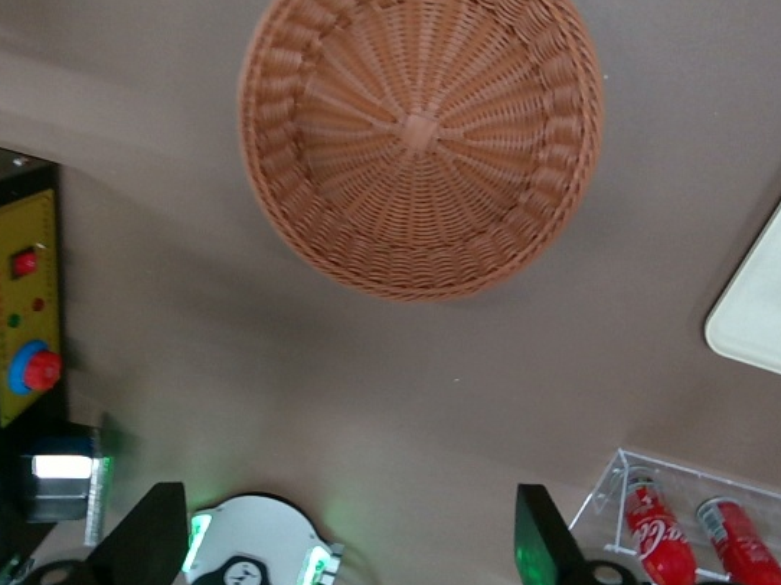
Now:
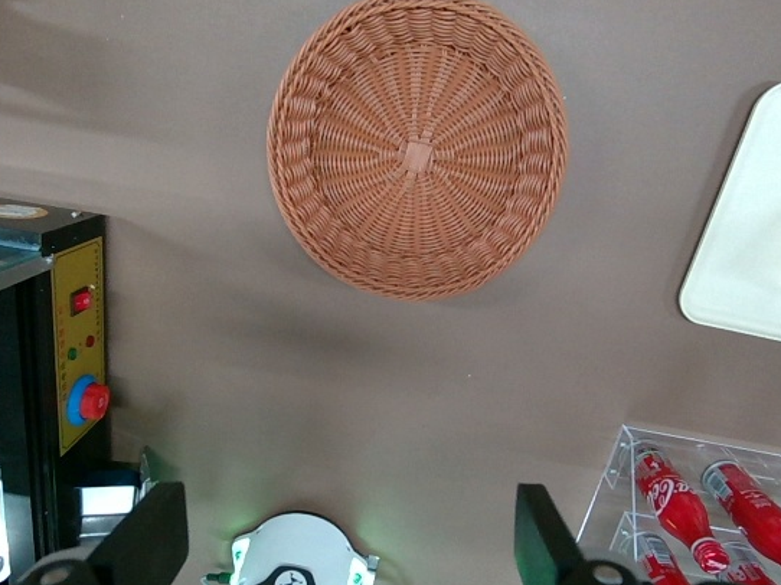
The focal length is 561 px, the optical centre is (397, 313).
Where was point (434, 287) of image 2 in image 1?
[423, 289]
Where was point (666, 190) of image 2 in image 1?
[711, 201]
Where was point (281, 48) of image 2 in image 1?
out of view
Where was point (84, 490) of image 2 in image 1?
[33, 457]
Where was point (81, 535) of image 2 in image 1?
[36, 497]
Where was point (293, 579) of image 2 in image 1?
[246, 573]
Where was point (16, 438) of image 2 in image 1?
out of view
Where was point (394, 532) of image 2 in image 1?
[361, 524]
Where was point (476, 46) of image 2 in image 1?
[503, 3]
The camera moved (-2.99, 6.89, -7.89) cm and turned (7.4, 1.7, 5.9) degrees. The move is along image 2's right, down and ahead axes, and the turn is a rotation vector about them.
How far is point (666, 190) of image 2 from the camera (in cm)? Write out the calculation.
Match in image 1: (711, 201)
Lens distortion: small
Without the rotation = (711, 201) rotated by (-7.4, -1.7, -5.9) degrees = (674, 246)
Disparity in y = 246 − 190 = 56 px
Pixels from centre = 246 − 313 = -67 px
Depth = (focal length × move down − pixels from centre × move ahead) ÷ disparity = (561 × 6.89 − (-67) × (-7.89)) ÷ 56 = (3865.29 − 528.63) ÷ 56 = 3336.66 ÷ 56 = 59.6 cm
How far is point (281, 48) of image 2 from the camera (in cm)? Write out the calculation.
Match in image 1: out of view, so can't triangulate
Depth ≈ 56.4 cm
